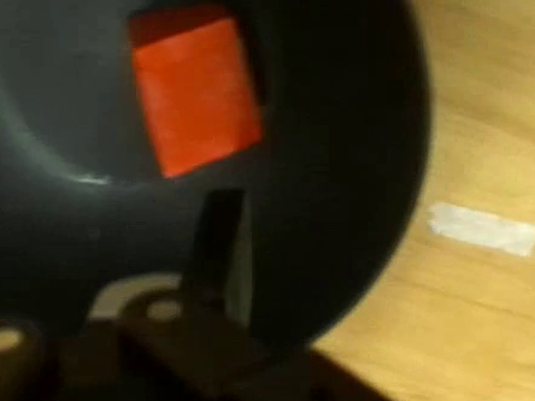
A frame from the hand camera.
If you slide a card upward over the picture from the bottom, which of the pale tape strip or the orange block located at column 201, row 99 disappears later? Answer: The orange block
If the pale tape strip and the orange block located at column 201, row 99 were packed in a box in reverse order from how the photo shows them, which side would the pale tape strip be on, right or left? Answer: Left
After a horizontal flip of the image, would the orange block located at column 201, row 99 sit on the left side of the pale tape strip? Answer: No
